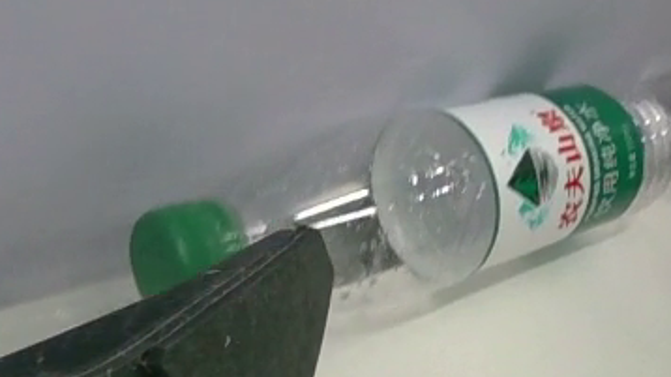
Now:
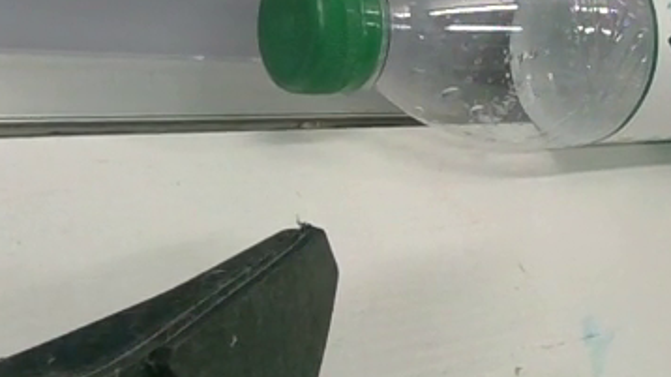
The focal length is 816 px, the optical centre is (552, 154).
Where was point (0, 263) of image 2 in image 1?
out of view
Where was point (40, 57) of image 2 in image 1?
out of view
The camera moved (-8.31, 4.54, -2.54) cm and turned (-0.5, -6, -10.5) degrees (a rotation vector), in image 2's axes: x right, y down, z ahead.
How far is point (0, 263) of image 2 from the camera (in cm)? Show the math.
Match in image 1: out of view, so can't triangulate
Estimated depth ≈ 15.6 cm
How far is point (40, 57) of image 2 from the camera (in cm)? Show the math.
Match in image 1: out of view, so can't triangulate
Estimated depth ≈ 20.1 cm
